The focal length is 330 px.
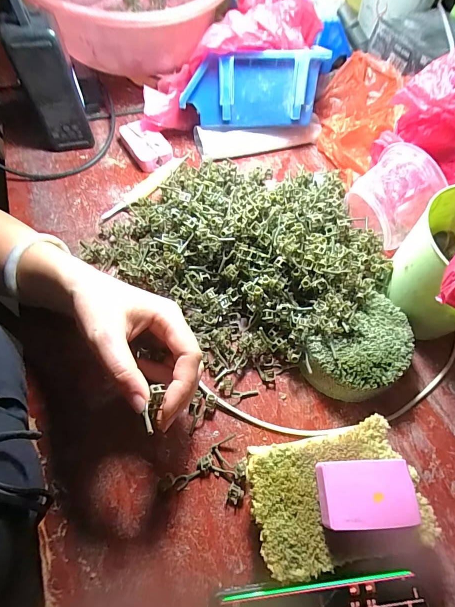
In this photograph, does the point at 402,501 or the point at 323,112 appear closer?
the point at 402,501

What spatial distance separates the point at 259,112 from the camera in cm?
42.2

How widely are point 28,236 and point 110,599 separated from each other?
31.2 centimetres

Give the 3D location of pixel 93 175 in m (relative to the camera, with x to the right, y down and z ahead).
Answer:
(-0.170, -0.162, 0.430)

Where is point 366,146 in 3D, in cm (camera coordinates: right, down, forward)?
(18.7, -20.9, 44.0)

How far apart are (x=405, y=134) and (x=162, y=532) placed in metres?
0.468

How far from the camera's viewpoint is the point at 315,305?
1.008 ft

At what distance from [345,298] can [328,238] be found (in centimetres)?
7.3

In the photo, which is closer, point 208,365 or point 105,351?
point 105,351

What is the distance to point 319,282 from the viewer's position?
1.016 ft

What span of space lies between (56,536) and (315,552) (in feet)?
0.671

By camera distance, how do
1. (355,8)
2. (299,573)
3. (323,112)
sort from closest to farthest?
(299,573)
(323,112)
(355,8)

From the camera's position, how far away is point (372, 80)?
1.690 ft

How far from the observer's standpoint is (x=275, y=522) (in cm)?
23.3

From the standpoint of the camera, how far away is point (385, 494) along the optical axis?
0.739ft

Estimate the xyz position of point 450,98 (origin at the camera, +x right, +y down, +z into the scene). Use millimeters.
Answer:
(176, -161, 259)

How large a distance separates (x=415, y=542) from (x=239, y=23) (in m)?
0.497

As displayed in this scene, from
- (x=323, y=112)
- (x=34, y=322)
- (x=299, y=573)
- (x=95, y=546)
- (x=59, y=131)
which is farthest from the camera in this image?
(x=323, y=112)

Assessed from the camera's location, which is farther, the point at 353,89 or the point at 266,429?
the point at 353,89

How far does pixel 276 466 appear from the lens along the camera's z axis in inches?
9.95

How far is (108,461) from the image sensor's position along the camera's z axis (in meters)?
0.283

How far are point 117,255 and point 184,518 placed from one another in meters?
0.269

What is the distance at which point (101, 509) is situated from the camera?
0.879 feet
